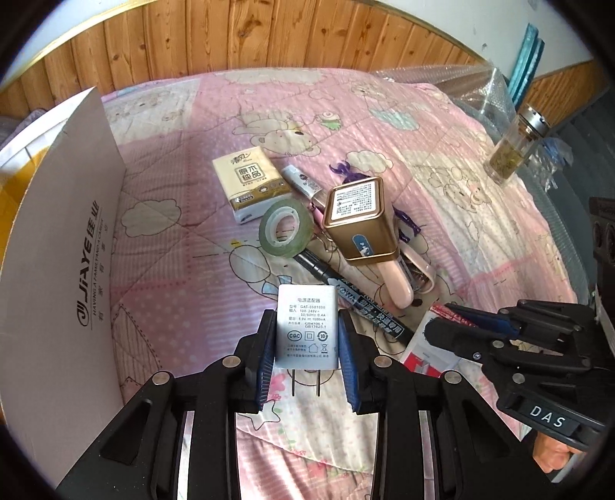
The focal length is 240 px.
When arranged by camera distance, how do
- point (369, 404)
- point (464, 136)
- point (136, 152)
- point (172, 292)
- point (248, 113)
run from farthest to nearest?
1. point (464, 136)
2. point (248, 113)
3. point (136, 152)
4. point (172, 292)
5. point (369, 404)

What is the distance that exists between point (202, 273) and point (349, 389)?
0.145 meters

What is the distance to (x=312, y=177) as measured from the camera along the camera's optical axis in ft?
0.807

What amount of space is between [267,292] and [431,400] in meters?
0.139

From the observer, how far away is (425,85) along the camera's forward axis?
0.528m

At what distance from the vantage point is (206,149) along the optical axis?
0.247m

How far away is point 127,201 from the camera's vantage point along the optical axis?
0.198 meters

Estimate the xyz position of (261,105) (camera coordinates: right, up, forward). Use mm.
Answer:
(-67, 235, 315)

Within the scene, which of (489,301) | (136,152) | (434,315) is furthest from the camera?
(136,152)

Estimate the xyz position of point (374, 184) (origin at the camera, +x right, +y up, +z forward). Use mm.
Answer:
(53, 54, 170)

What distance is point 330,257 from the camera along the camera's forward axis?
204 millimetres

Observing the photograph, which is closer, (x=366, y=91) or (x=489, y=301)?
(x=489, y=301)

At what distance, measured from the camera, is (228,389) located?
6.7 cm

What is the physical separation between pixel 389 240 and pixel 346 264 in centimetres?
4.8

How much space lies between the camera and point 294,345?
10.6cm

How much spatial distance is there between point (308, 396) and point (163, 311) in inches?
4.96

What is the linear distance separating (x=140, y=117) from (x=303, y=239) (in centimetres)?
35.9

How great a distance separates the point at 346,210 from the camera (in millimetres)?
168

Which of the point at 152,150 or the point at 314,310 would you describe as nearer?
the point at 314,310

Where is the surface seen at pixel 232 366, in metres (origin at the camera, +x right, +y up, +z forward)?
(-0.026, -0.040, 0.075)

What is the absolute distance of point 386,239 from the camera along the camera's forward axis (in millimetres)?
165

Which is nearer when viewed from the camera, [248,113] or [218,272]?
[218,272]

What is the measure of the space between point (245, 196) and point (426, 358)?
0.606ft
